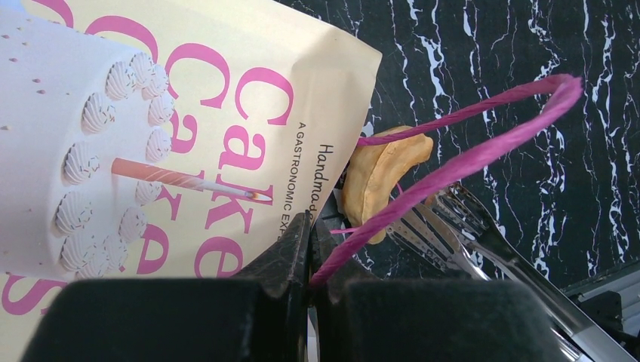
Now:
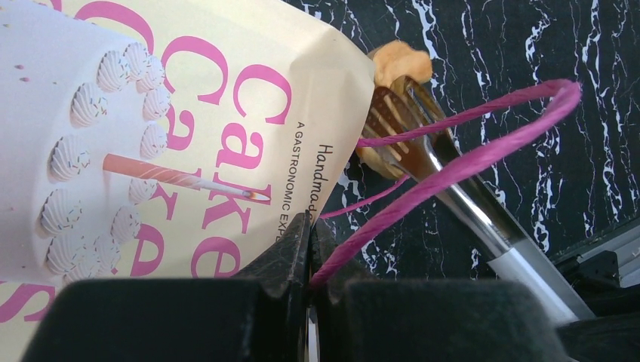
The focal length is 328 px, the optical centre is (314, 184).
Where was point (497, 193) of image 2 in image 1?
[498, 227]
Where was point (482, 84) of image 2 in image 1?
[487, 120]
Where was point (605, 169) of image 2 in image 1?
[612, 208]
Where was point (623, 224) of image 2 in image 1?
[629, 264]
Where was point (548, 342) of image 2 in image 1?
on the gripper
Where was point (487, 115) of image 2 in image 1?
hidden
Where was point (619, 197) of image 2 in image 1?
[625, 237]
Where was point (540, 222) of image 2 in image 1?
[541, 258]
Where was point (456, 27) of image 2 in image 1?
[464, 65]
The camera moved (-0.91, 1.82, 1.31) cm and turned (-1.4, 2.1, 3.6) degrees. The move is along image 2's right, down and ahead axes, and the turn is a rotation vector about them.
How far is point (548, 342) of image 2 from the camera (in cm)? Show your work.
In image 1: it moves with the camera, so can't triangulate
Depth ~ 3.1 cm
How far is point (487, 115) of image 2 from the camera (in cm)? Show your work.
In image 1: hidden, so can't triangulate
Depth ~ 36.4 cm
